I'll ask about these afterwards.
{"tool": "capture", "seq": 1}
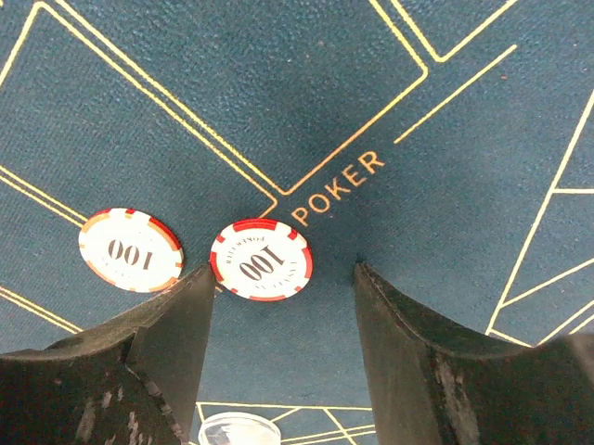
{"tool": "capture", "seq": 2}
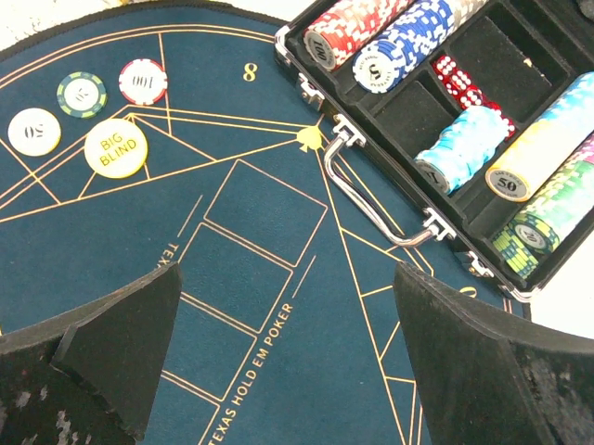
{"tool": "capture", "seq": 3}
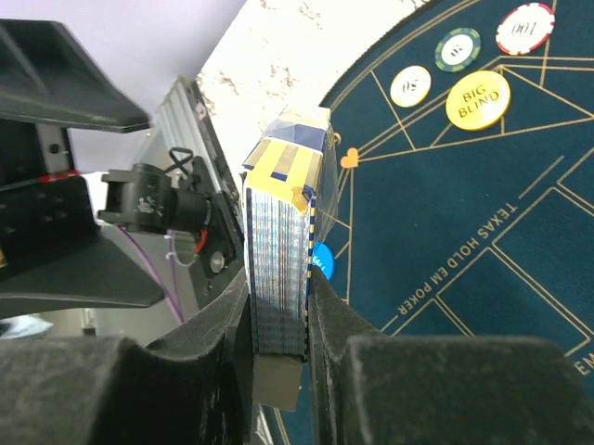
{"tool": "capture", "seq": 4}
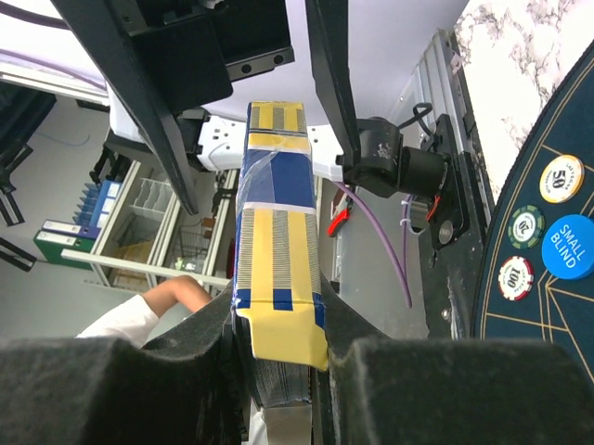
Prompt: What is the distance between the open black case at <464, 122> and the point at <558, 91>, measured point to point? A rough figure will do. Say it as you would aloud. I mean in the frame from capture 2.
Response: eleven centimetres

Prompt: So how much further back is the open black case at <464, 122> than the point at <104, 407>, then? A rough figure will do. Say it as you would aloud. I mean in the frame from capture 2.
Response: twenty centimetres

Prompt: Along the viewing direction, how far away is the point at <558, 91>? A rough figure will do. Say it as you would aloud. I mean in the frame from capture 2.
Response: thirty-three centimetres

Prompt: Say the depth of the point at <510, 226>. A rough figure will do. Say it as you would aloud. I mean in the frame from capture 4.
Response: thirty-five centimetres

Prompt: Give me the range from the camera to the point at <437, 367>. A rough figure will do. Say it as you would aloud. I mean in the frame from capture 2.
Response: ten centimetres

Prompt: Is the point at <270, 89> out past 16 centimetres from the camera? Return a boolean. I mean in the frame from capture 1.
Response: false

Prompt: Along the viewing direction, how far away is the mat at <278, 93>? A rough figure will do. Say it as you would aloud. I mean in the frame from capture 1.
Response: eleven centimetres

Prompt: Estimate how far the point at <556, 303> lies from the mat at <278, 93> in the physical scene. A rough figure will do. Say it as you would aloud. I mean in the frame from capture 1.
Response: fourteen centimetres

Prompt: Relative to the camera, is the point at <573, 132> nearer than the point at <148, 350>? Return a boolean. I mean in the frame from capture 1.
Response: false

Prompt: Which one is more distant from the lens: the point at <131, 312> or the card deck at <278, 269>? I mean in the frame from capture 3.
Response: the point at <131, 312>

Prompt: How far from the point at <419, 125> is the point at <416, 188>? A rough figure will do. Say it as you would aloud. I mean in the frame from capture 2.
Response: seven centimetres

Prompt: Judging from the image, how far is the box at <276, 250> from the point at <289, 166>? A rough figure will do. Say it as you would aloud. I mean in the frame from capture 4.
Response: three centimetres

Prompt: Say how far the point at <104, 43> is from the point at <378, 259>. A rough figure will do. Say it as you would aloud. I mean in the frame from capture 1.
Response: twelve centimetres

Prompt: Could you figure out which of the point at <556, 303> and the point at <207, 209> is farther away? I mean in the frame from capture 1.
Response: the point at <556, 303>

